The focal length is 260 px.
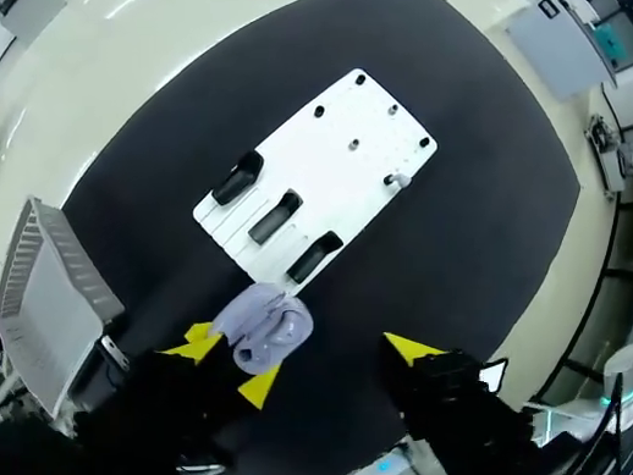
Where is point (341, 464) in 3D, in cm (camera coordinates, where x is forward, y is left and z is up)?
(29.5, -4.2, -36.6)

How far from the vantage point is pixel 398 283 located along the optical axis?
0.308 m

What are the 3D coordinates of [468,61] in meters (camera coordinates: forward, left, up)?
(0.332, -0.281, 0.328)

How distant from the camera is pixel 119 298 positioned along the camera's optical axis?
0.888 ft

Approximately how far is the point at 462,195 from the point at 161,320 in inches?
17.25

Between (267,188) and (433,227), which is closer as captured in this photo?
(267,188)

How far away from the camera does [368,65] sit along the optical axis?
1.023ft

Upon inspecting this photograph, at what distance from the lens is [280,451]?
28.6 centimetres

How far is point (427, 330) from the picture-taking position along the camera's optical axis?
0.312 meters

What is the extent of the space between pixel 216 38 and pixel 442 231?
44.3cm

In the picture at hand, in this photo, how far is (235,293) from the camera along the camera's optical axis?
0.944 feet

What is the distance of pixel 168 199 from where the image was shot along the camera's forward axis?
11.10 inches

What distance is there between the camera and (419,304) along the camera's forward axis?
31.1 centimetres

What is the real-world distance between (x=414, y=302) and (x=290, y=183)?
0.705ft

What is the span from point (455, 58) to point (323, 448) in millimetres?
684

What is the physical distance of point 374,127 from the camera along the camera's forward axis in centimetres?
30.7

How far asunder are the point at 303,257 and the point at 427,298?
174 mm

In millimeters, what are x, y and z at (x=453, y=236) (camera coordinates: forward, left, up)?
(318, -187, 3)

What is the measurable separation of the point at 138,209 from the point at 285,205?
0.197 m

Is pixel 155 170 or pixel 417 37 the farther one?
pixel 417 37
